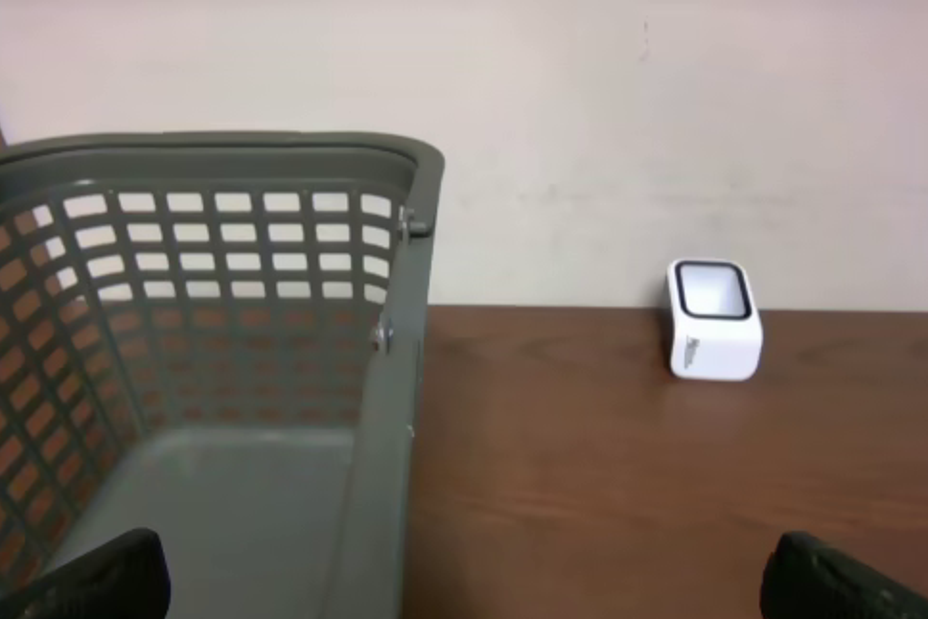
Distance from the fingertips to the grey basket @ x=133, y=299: 43.8 cm.
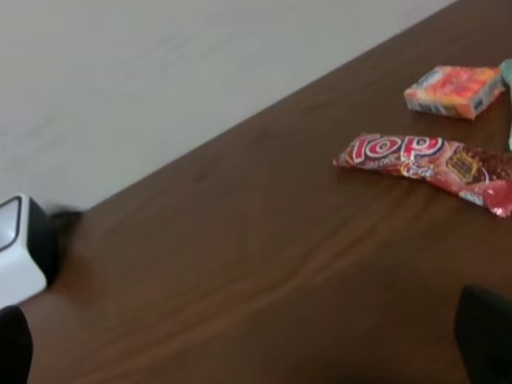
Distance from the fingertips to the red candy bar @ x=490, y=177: 27.4 cm.
